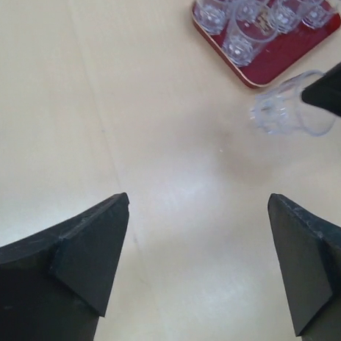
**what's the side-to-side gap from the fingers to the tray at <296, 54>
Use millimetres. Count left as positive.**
-148

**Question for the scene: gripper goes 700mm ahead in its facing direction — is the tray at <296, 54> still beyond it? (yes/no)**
No

